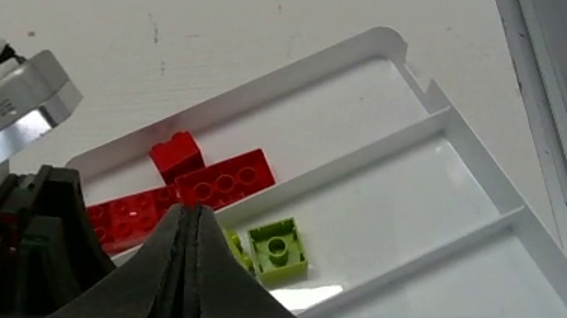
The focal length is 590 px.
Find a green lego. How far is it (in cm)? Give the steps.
Location: (278, 247)
Edges: (270, 223), (285, 280)
Size in the image = √((285 − 270)² + (280 − 223)²) = 59 px
Real size ≈ 3.7 cm
Depth = focal length × real size / size in the image = 590 × 3.7 / 59 = 37.0 cm
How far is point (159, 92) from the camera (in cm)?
46.9
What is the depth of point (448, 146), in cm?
41.2
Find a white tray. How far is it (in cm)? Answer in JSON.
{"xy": [418, 232], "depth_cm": 38.8}
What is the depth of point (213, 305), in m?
0.084
